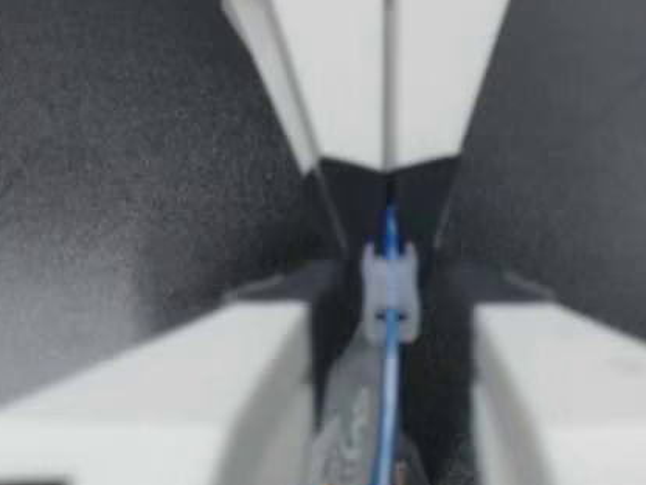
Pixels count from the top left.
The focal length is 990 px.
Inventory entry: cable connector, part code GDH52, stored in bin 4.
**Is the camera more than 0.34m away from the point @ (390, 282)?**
No.

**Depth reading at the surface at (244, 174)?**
About 0.327m.

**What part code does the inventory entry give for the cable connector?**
The part code is GDH52.

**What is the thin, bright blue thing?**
A cable or wire-like strand

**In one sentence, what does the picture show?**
It is a blurry close-up of white gripper parts around a small translucent piece with a blue strand passing through it, over a dark surface.

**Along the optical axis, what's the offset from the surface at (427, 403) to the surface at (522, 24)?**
About 0.061m.

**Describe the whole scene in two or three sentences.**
A thin blue strand runs up from the bottom of the picture through a small, pale, translucent piece. White gripper parts reach in from the top and from both lower sides around it. The surface behind is dark and finely speckled, and much of the picture is blurry.

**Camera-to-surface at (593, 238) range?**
About 0.323m.

